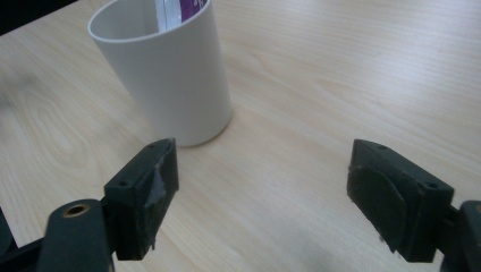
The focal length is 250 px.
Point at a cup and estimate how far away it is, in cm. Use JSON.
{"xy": [166, 64], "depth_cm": 13.8}
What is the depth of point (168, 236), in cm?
15.8
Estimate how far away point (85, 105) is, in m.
0.265
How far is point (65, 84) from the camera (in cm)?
30.2
